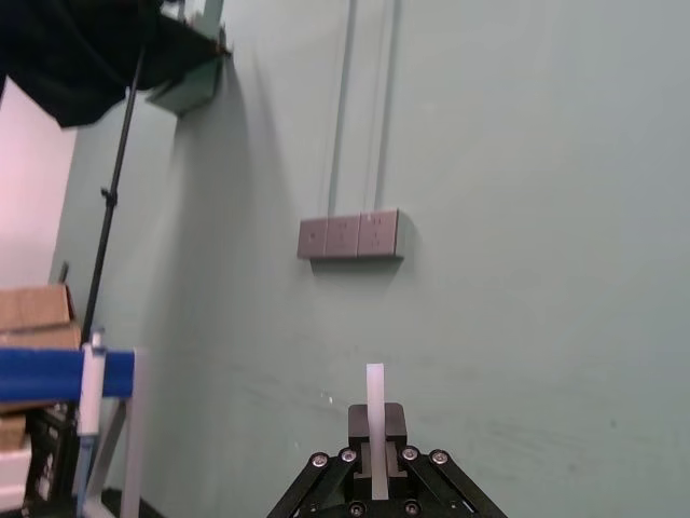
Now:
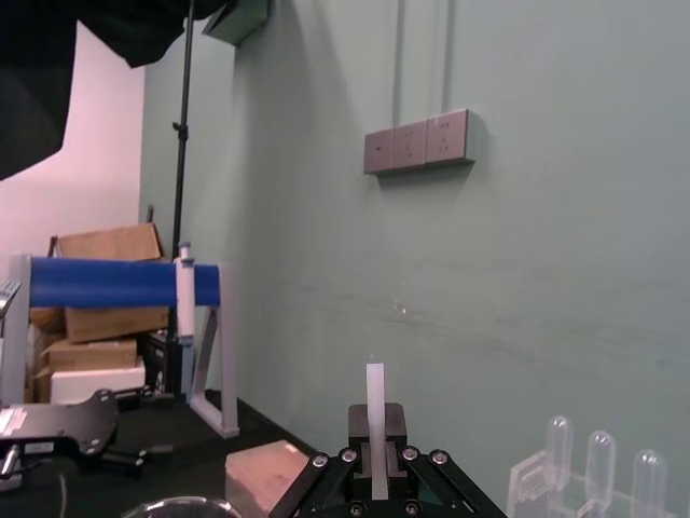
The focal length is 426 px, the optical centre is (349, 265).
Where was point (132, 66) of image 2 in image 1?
[62, 126]
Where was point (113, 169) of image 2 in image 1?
[27, 223]
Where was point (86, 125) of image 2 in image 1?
[2, 174]
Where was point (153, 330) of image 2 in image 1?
[49, 405]
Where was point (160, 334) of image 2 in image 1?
[57, 410]
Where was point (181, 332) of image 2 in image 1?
[81, 429]
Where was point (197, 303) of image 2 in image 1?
[105, 395]
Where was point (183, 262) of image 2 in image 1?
[94, 351]
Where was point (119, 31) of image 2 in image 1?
[53, 93]
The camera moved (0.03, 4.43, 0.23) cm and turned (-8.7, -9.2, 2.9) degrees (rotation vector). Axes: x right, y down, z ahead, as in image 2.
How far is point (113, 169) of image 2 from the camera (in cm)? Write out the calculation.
In image 1: (27, 223)
Lens distortion: small
With the camera's turn undone = (27, 223) rotated by (8.7, 9.2, -2.9) degrees = (115, 177)
Parallax in y = 177 - 169 = 8 px, too small to triangulate
Depth by eye ≈ 236.7 cm
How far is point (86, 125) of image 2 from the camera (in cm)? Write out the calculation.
In image 1: (2, 174)
Lens distortion: small
With the camera's turn undone = (2, 174) rotated by (8.7, 9.2, -2.9) degrees = (88, 133)
Parallax in y = 133 - 125 = 8 px, too small to triangulate
Depth by eye ≈ 226.4 cm
